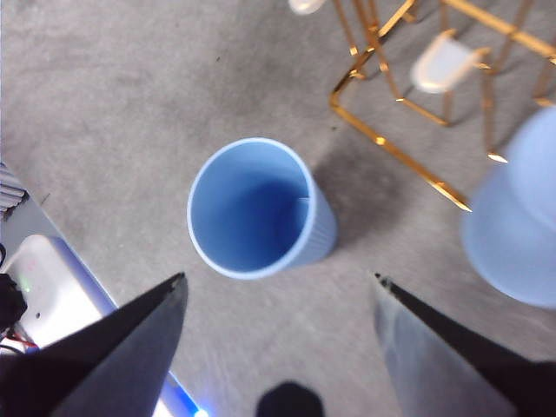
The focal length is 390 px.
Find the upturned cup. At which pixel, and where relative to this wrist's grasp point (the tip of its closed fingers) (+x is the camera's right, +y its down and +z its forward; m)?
(521,226), offset (0.098, -0.018, 0.029)

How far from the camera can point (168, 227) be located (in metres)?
0.37

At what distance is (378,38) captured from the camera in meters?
0.33

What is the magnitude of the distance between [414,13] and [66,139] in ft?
1.24

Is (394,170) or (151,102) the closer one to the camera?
(394,170)

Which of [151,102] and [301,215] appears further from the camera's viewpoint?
[151,102]

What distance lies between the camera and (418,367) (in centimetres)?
9.9

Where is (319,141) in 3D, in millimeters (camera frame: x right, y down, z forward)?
(29, -56, 333)

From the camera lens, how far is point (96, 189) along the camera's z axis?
1.335 ft

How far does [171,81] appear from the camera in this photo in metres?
0.40

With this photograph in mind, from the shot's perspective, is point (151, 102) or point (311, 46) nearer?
point (311, 46)

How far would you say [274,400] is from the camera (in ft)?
1.00

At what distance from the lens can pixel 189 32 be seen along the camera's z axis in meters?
0.41

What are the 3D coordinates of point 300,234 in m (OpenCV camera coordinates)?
(0.013, 0.023, 0.321)

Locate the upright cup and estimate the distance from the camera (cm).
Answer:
[256,209], 29.7 cm

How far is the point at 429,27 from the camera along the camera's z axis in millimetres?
319

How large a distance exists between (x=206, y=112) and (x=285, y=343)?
224 mm

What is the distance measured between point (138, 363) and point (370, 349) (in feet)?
0.75
